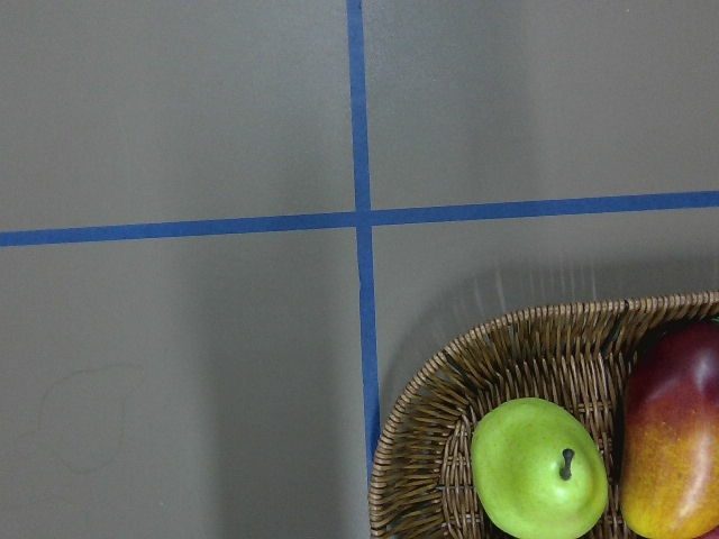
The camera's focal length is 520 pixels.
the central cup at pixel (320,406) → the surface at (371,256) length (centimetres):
No central cup in this image.
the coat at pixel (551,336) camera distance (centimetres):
No coat in this image.
